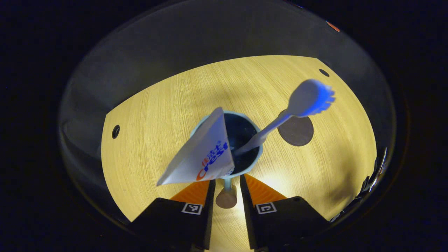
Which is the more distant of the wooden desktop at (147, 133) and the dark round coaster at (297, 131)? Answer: It would be the wooden desktop.
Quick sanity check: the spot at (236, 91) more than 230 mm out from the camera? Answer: Yes.
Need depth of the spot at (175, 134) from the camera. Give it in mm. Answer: 316 mm.
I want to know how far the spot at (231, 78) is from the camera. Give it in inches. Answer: The spot at (231, 78) sits about 14.3 in away.
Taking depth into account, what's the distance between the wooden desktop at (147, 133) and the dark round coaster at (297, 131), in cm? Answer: Around 48.4 cm.
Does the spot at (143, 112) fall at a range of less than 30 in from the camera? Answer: Yes.
